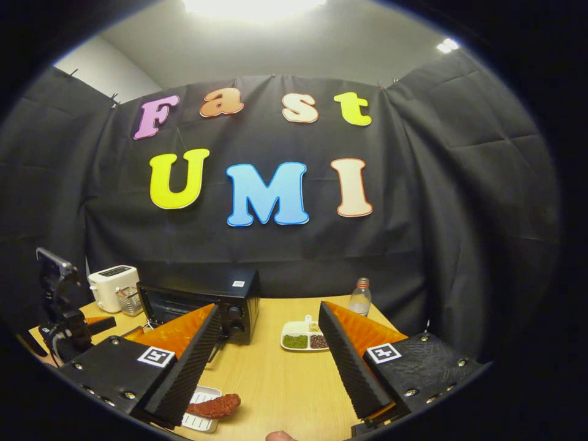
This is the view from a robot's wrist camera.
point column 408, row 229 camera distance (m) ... 0.81
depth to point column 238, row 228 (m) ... 0.79
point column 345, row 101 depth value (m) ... 0.87
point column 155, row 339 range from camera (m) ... 0.07
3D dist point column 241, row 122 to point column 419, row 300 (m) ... 1.29
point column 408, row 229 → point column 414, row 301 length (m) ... 0.39
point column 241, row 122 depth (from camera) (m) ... 0.81
